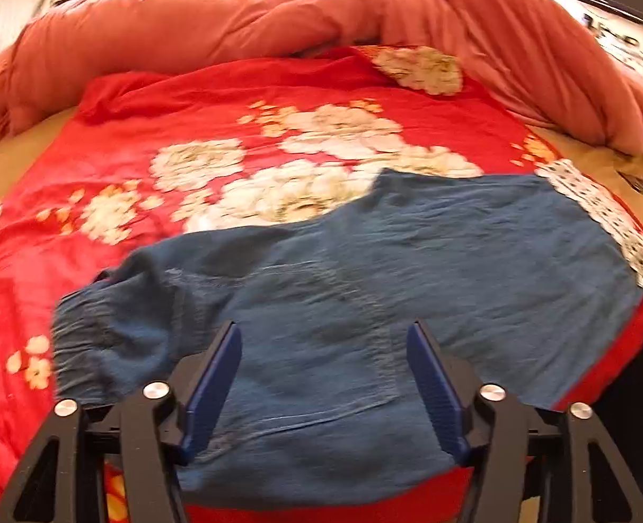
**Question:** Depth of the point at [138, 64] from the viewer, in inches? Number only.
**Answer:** 18.4

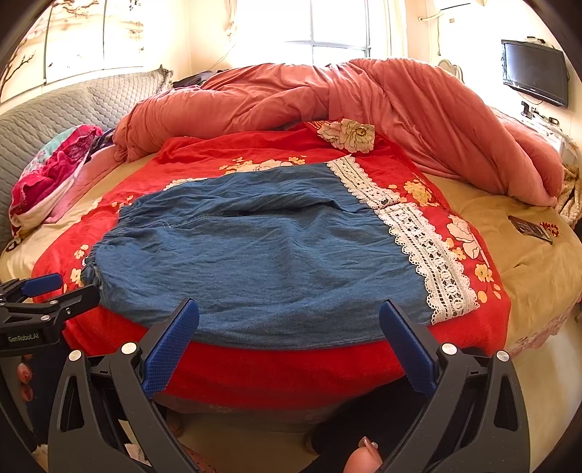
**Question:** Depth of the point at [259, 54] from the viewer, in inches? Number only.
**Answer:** 82.3

